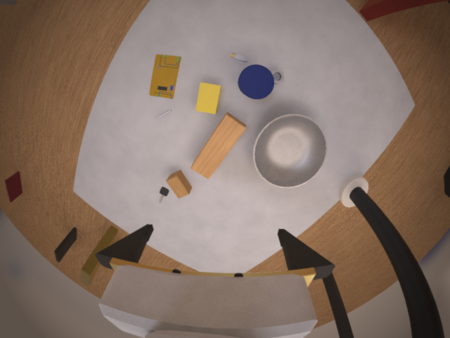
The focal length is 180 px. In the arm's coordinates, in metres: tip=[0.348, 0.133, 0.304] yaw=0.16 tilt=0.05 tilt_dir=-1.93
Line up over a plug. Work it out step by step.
Plug: at (240, 57)
Where the gripper would land: (225, 145)
Error right in the image ≈ 0.022 m
Error up in the image ≈ 0.163 m
Image right, in the arm's axes = (cos(yaw), sin(yaw)) = (cos(0.16), sin(0.16)) = (0.987, 0.159)
Image up, in the arm's axes = (-sin(yaw), cos(yaw)) = (-0.159, 0.987)
Move = error right × image right + error up × image up = 0.022 × (0.987, 0.159) + 0.163 × (-0.159, 0.987) = (-0.004, 0.164) m
Target = tip + move = (0.348, 0.133) + (-0.004, 0.164) = (0.344, 0.297) m
Distance to move = √((-0.004)² + 0.164²) = 0.164 m
Lined up already (within 0.02 m)? 0.164 ≥ 0.02, so no
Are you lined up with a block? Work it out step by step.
Block: at (218, 145)
Where the gripper would land: (225, 145)
Error right in the image ≈ -0.014 m
Error up in the image ≈ 0.000 m
Image right, in the arm's axes = (cos(yaw), sin(yaw)) = (cos(0.16), sin(0.16)) = (0.987, 0.159)
Image up, in the arm's axes = (-sin(yaw), cos(yaw)) = (-0.159, 0.987)
Move = error right × image right + error up × image up = -0.014 × (0.987, 0.159) + 0.000 × (-0.159, 0.987) = (-0.014, -0.002) m
Target = tip + move = (0.348, 0.133) + (-0.014, -0.002) = (0.334, 0.131) m
Distance to move = √((-0.014)² + (-0.002)²) = 0.014 m
Lined up (within 0.02 m)? 0.014 < 0.02, so yes
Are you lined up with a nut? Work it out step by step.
Nut: at (280, 74)
Where the gripper would land: (225, 145)
Error right in the image ≈ 0.097 m
Error up in the image ≈ 0.135 m
Image right, in the arm's axes = (cos(yaw), sin(yaw)) = (cos(0.16), sin(0.16)) = (0.987, 0.159)
Image up, in the arm's axes = (-sin(yaw), cos(yaw)) = (-0.159, 0.987)
Move = error right × image right + error up × image up = 0.097 × (0.987, 0.159) + 0.135 × (-0.159, 0.987) = (0.074, 0.149) m
Target = tip + move = (0.348, 0.133) + (0.074, 0.149) = (0.422, 0.282) m
Distance to move = √(0.074² + 0.149²) = 0.166 m
Lined up (within 0.02 m)? 0.166 ≥ 0.02, so no
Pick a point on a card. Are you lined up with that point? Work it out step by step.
Card: at (164, 76)
Where the gripper would land: (225, 145)
Error right in the image ≈ -0.122 m
Error up in the image ≈ 0.132 m
Image right, in the arm's axes = (cos(yaw), sin(yaw)) = (cos(0.16), sin(0.16)) = (0.987, 0.159)
Image up, in the arm's axes = (-sin(yaw), cos(yaw)) = (-0.159, 0.987)
Move = error right × image right + error up × image up = -0.122 × (0.987, 0.159) + 0.132 × (-0.159, 0.987) = (-0.141, 0.111) m
Target = tip + move = (0.348, 0.133) + (-0.141, 0.111) = (0.207, 0.244) m
Distance to move = √((-0.141)² + 0.111²) = 0.179 m
Lined up (within 0.02 m)? 0.179 ≥ 0.02, so no
